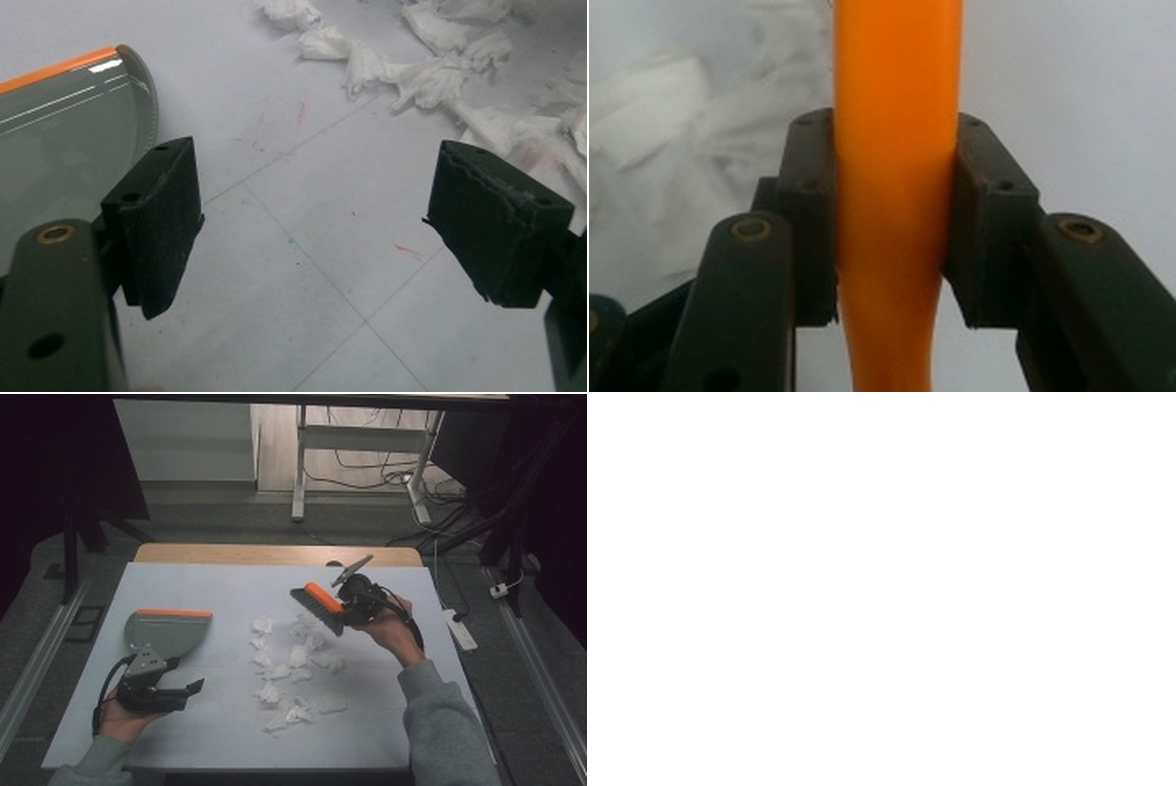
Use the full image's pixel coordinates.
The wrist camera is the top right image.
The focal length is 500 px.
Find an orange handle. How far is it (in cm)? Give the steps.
Pixel: (895, 21)
Edge pixels: (833, 123), (956, 123)
Span in pixels = 956 - 833 = 123 px
Real span ~ 2.2 cm
Distance from the camera = focal length * real span / span in pixels = 500 * 2.2 / 123 = 8.9 cm
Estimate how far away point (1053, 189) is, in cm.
20.7
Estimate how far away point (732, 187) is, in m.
0.19
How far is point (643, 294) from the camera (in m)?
0.18
